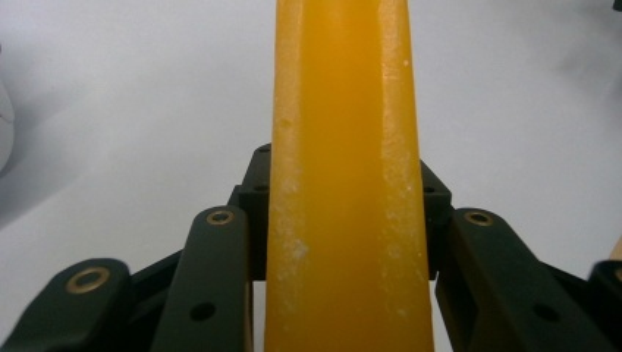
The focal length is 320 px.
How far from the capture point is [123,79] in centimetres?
21.7

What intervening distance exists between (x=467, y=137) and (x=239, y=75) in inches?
7.07

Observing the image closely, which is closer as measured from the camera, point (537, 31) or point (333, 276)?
point (333, 276)

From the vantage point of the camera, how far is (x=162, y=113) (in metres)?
0.213

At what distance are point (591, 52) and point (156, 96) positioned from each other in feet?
1.295

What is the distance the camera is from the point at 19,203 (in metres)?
0.181

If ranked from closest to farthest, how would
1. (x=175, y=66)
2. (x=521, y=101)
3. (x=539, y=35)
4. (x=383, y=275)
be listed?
(x=383, y=275), (x=175, y=66), (x=521, y=101), (x=539, y=35)

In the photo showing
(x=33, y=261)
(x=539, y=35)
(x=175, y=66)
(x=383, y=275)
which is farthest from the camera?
(x=539, y=35)

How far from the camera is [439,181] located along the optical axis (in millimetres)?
91

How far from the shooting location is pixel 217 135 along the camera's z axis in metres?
0.214

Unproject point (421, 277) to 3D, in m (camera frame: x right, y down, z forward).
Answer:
(0.024, 0.022, 0.068)

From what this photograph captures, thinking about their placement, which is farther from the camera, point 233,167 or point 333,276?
point 233,167

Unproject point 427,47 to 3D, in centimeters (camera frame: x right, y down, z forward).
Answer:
(9.9, -11.0, 27.1)

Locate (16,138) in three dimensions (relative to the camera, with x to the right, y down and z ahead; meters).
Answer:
(-0.180, -0.023, 0.193)

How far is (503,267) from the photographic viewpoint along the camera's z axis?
0.061 m

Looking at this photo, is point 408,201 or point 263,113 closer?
point 408,201

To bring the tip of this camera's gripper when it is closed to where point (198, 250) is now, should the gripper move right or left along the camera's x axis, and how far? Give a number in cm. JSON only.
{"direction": "left", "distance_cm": 2.8}

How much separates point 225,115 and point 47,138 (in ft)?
0.357

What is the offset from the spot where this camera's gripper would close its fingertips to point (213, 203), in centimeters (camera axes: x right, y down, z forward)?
(-6.6, 2.1, 9.1)

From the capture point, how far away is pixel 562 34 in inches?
12.10

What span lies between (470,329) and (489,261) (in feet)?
0.054

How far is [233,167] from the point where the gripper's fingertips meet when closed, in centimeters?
11.5

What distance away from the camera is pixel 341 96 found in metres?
0.076

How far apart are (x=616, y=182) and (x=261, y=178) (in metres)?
0.311

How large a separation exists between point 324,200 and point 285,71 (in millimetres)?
34

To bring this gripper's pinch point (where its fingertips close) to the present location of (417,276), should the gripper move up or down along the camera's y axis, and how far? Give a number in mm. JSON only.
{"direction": "down", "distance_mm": 26}

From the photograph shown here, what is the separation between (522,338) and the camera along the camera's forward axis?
0.156 ft
